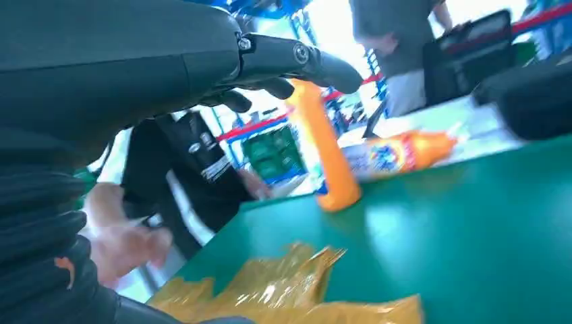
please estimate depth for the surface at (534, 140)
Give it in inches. 18.3 in
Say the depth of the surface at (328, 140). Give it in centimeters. 46.6 cm
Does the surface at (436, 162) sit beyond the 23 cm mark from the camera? Yes
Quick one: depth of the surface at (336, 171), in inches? 18.7 in
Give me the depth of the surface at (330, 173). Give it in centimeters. 47.2 cm
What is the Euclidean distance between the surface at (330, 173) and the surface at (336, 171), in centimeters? 1.3 cm
